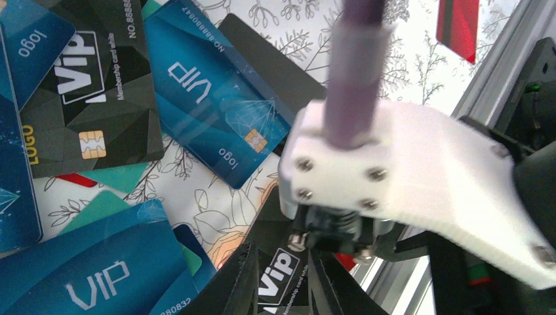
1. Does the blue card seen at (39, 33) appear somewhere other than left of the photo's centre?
No.
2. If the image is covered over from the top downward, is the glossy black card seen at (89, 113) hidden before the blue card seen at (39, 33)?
No.
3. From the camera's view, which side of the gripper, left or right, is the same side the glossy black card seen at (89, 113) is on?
Left.
